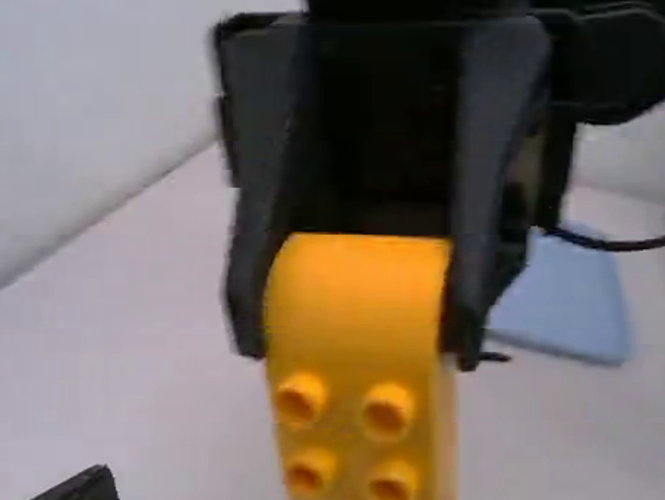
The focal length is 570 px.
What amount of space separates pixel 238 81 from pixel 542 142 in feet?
0.277

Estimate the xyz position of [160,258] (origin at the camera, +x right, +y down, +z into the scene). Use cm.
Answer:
(-17.4, 1.0, 60.7)

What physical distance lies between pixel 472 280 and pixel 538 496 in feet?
1.160

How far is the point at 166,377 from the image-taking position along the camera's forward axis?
1.507ft

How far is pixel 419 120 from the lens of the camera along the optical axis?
153 mm

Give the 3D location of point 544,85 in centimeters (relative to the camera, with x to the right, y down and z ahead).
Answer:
(4.8, -3.7, 12.6)

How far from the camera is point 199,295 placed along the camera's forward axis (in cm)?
55.7

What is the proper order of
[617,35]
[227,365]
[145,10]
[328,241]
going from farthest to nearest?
[145,10], [227,365], [617,35], [328,241]

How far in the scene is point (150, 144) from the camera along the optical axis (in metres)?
0.755

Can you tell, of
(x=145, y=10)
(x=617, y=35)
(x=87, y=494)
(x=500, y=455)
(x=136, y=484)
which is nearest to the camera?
(x=87, y=494)

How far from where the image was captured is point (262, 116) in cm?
12.3

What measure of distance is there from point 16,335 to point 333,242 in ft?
1.542

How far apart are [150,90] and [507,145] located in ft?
2.289

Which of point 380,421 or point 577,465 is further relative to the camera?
point 577,465

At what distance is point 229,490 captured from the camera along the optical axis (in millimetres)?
373

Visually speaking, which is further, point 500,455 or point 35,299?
point 35,299

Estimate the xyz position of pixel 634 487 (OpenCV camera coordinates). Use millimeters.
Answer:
(221, 174, 386)

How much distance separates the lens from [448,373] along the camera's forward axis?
101 millimetres

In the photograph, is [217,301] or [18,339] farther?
[217,301]

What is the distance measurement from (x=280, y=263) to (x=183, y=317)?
442mm

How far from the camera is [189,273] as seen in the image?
0.587 meters

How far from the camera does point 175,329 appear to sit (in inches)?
20.13
